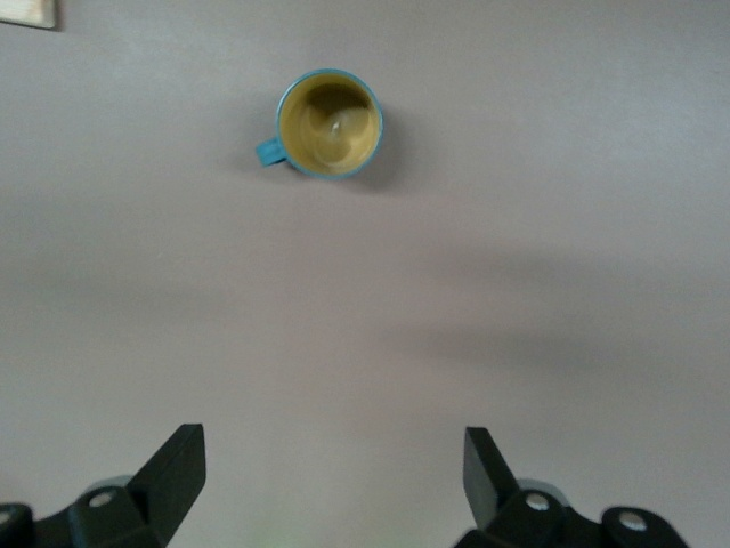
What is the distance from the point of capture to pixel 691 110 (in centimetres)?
42.7

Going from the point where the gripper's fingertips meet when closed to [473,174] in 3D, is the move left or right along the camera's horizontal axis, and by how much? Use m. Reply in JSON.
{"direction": "right", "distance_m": 0.118}

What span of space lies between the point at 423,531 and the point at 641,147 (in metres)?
0.52

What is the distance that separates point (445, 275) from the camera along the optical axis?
0.48 metres

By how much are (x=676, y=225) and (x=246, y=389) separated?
506 millimetres

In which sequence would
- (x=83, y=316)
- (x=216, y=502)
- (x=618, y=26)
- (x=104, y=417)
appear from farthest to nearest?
(x=216, y=502) → (x=104, y=417) → (x=83, y=316) → (x=618, y=26)

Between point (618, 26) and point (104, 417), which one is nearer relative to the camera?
point (618, 26)

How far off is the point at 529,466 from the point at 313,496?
275 mm

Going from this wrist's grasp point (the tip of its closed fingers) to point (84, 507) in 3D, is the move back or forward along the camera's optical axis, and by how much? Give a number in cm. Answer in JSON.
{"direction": "back", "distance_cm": 6.2}

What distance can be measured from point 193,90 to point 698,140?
501mm

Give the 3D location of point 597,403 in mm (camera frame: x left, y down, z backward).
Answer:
(-271, 151, -519)

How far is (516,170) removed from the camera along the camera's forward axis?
44.5 cm

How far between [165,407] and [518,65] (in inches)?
21.11

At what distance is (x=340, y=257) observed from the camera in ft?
1.55

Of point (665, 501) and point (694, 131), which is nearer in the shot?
point (694, 131)

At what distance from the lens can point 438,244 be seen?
0.47m

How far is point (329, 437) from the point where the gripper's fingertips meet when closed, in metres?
0.40

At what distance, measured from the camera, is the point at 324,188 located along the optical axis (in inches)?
17.80

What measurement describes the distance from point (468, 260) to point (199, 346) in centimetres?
31.7

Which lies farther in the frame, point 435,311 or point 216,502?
point 216,502

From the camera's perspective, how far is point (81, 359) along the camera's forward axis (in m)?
0.51

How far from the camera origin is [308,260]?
18.64 inches

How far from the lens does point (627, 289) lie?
1.572ft

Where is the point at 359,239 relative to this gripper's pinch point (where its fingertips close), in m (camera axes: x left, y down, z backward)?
(-0.002, -0.098, -0.303)

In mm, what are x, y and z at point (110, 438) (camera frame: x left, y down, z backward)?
(318, 201, -539)

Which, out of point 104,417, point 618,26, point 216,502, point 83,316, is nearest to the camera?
point 618,26

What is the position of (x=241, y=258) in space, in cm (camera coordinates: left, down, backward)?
(13.6, -1.8, -47.4)
